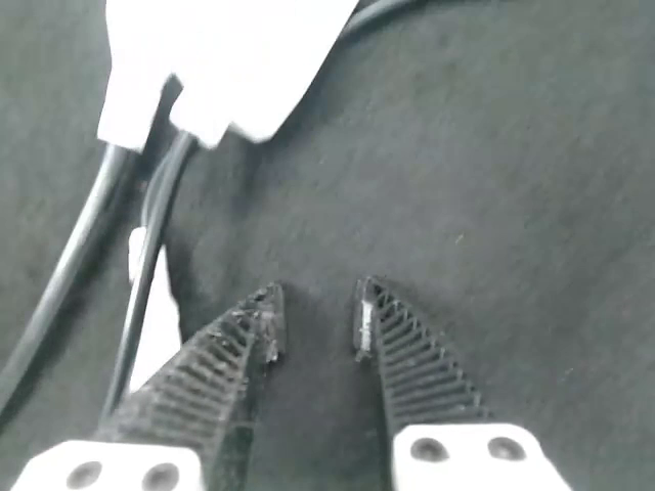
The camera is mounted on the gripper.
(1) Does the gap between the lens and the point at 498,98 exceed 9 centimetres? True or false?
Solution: true
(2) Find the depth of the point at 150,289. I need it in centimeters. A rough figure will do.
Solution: 11
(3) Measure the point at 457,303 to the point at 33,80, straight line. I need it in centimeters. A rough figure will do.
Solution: 12
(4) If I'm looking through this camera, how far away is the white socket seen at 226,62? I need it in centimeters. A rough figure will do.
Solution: 11
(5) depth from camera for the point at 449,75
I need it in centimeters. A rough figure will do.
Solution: 12
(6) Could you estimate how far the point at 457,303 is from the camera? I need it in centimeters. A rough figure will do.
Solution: 13
